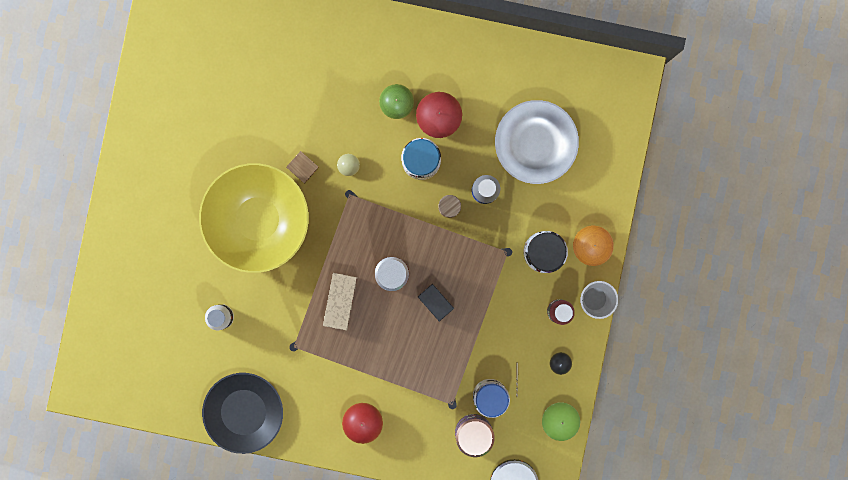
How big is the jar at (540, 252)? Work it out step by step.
True size ≈ 7.4 cm
Endpoints: (524, 252), (567, 252)
Apparent size = 567 - 524 = 43 px
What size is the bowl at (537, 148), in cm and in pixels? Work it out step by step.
True size ≈ 14.6 cm
Endpoints: (537, 100), (537, 183)
Apparent size = 183 - 100 = 83 px
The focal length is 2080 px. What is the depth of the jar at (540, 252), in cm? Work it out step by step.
Depth = focal length · true size / apparent size = 2080 · 7.4 / 43 = 358.0 cm
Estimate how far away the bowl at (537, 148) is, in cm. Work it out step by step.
Depth = focal length · true size / apparent size = 2080 · 14.6 / 83 = 365.9 cm
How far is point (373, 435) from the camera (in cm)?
361.4
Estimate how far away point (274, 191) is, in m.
3.660
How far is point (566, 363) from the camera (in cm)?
363.2
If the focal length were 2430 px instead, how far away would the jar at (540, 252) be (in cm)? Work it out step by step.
Depth = focal length · true size / apparent size = 2430 · 7.4 / 43 = 418.2 cm
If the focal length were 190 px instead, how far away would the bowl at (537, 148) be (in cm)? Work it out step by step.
Depth = focal length · true size / apparent size = 190 · 14.6 / 83 = 33.4 cm
